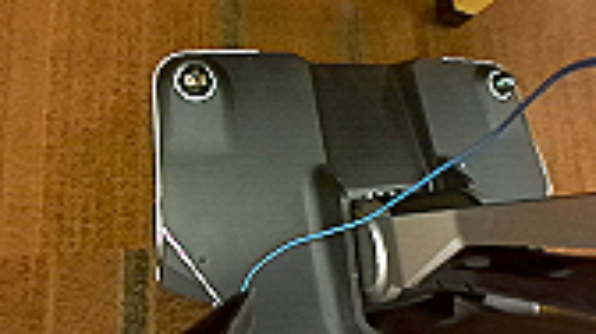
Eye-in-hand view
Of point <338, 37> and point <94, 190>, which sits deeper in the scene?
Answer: point <338, 37>
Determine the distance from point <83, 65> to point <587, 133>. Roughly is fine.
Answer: 1465 mm
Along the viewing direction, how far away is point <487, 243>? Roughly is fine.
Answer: 255 mm
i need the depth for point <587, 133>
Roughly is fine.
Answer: 1067 mm
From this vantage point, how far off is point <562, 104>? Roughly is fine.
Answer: 1055 mm
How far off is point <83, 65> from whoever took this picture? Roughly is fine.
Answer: 666 mm
